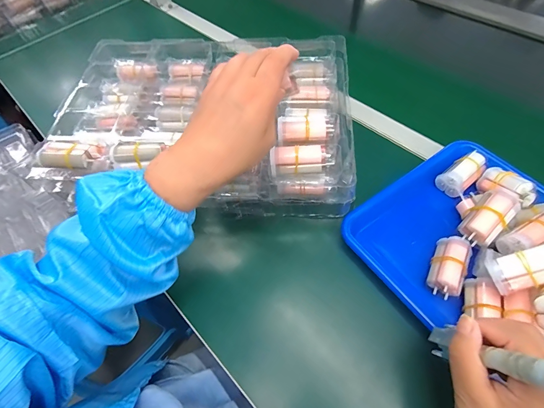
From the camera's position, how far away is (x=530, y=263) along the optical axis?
0.288 meters

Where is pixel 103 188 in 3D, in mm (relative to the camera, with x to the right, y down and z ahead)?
(-148, -13, 268)

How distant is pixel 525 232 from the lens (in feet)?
1.057

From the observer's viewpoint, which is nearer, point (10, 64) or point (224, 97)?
point (224, 97)

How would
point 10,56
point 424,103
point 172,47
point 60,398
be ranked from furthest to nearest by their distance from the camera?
1. point 424,103
2. point 10,56
3. point 172,47
4. point 60,398

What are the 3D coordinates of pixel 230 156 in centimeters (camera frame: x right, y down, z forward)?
(-3.5, -4.0, 25.7)

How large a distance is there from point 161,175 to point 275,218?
208mm

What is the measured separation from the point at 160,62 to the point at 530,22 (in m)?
1.082

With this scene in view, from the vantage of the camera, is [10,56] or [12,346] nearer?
[12,346]

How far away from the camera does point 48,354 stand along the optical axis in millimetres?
240

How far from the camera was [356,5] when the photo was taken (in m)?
1.392

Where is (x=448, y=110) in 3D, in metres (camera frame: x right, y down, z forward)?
(0.941, -0.497, 1.625)

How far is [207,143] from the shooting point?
0.254m

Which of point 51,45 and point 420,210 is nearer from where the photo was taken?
point 420,210

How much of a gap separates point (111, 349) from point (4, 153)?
0.571m

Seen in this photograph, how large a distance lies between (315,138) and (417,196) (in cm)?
17.5

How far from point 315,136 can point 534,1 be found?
1.178m

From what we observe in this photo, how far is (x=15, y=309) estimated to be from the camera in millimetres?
230

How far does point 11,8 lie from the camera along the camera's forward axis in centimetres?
75.9

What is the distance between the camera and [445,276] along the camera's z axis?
0.333m

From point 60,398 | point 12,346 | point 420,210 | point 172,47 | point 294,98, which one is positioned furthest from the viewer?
point 172,47

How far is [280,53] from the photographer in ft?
0.899

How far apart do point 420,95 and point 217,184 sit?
175.1cm
